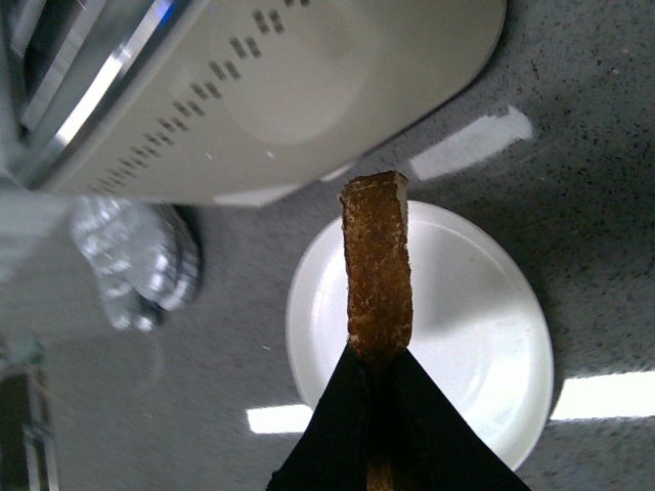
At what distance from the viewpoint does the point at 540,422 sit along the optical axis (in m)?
0.206

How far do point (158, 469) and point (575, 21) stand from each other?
59.7 cm

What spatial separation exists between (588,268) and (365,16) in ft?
0.528

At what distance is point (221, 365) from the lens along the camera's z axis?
411 millimetres

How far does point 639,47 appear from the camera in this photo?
0.188 metres

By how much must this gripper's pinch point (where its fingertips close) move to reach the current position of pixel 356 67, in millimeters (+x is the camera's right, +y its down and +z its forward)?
(5, -102, 76)

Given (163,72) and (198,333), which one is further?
(198,333)

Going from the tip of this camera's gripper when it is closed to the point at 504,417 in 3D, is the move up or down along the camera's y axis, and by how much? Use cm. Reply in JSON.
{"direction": "down", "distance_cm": 7.2}

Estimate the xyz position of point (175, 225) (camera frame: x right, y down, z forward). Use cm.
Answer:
(-15.4, -2.5, 41.2)

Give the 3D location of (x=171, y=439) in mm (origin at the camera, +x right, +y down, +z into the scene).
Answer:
(-186, 225, 481)

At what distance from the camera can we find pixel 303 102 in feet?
0.624

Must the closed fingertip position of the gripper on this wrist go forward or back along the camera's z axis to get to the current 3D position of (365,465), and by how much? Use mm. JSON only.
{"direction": "back", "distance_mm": 40}

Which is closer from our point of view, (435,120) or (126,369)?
(435,120)

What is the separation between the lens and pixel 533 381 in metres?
0.215

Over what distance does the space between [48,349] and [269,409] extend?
63.5 cm

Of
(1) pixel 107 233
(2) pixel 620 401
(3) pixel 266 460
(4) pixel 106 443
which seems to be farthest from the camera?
(4) pixel 106 443

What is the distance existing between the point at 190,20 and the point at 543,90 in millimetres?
181

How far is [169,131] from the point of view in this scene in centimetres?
18.1

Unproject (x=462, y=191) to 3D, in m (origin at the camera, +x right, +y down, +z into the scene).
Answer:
(0.081, -0.035, 0.245)

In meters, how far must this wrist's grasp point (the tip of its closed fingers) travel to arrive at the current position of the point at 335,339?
0.213

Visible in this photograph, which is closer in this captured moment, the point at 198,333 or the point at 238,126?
the point at 238,126

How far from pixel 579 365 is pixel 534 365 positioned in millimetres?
21

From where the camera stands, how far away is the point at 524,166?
0.222 meters

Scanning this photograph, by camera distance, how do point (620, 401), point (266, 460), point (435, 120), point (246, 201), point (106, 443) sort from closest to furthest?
point (620, 401), point (435, 120), point (246, 201), point (266, 460), point (106, 443)

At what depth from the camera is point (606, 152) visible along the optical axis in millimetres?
198

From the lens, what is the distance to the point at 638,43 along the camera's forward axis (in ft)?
0.619

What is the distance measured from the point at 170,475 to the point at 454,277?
438 millimetres
